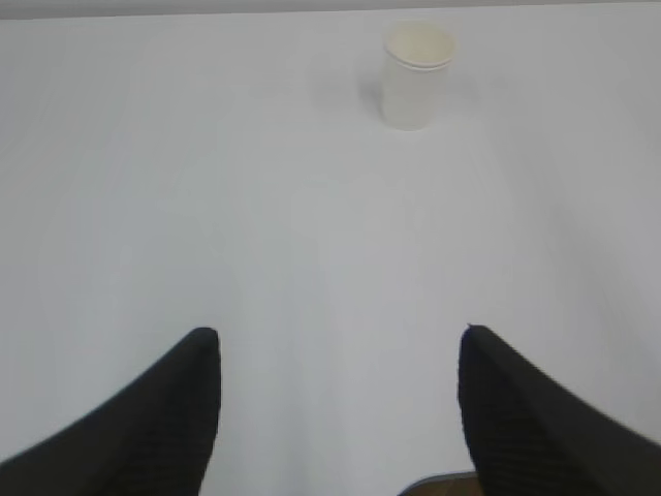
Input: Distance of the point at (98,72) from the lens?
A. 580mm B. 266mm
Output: A.
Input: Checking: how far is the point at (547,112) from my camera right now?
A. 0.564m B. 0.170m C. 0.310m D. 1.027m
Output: A.
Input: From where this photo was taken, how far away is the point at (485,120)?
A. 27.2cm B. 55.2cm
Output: B.
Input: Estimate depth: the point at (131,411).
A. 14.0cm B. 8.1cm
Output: B.
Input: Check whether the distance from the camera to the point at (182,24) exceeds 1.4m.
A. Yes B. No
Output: B.
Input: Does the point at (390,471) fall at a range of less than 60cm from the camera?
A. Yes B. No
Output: A.
